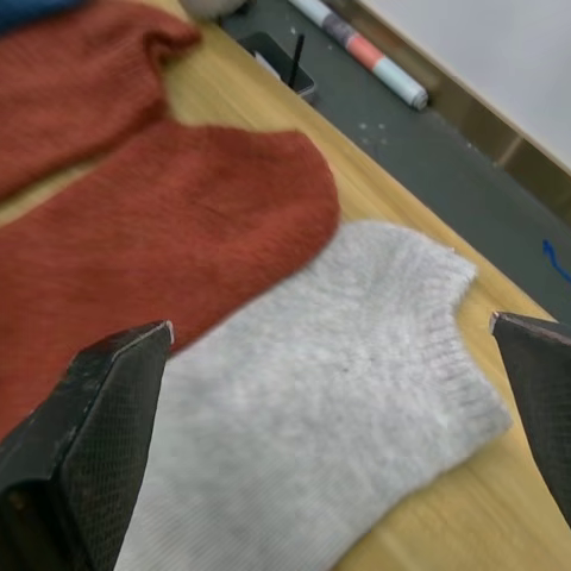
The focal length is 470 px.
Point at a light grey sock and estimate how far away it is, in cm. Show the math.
Position in the image: (325, 403)
Endpoints: (222, 323), (375, 520)
Apparent size = √((375 - 222)² + (520 - 323)²) = 249 px
Physical size ≈ 7.5 cm
Distance = focal length × physical size / apparent size = 470 × 7.5 / 249 = 14.2 cm
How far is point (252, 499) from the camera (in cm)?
12.8
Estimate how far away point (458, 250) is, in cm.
17.1
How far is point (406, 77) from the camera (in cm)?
103.1
